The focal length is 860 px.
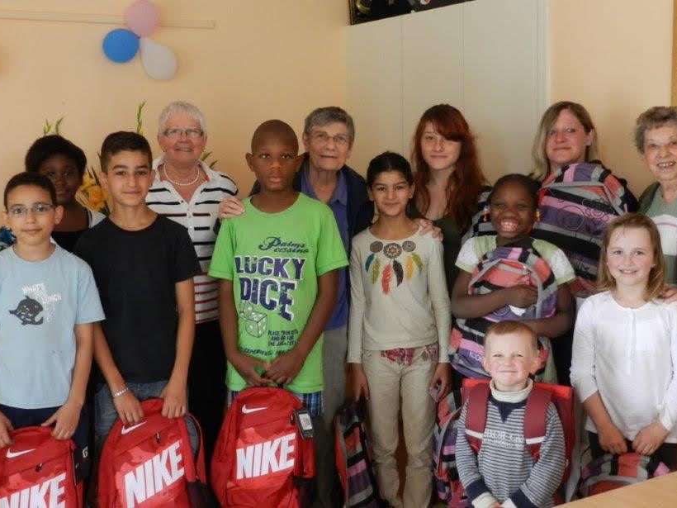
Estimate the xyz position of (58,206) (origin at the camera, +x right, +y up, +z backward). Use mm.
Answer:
(-853, 143, -2577)

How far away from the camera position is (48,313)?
2474 millimetres

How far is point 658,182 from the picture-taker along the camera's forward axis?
2826 mm

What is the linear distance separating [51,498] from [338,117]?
158cm

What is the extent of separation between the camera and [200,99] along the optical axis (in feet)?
14.5

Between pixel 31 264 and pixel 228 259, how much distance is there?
24.4 inches

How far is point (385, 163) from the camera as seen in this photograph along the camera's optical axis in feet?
9.84

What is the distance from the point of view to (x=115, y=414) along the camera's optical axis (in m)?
2.65

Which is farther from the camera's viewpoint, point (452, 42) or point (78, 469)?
point (452, 42)

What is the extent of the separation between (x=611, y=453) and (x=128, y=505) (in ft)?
4.70

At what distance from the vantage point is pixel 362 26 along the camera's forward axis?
15.5 ft

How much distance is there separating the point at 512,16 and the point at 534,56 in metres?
0.23

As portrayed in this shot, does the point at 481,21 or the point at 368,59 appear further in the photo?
the point at 368,59

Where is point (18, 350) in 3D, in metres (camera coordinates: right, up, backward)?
(-0.92, -0.28, -2.44)

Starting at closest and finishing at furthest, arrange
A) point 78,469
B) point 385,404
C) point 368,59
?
point 78,469, point 385,404, point 368,59

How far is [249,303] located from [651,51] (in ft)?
5.78

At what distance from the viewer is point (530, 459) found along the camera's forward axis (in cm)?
241

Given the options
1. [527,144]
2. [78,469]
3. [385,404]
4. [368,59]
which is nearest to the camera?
[78,469]

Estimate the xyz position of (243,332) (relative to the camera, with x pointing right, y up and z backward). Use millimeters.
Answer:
(-308, -256, -2783)

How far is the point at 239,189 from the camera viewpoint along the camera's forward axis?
4.59m

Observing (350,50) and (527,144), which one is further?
(350,50)

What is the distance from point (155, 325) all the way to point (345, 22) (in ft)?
9.10

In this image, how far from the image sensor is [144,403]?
2.63m
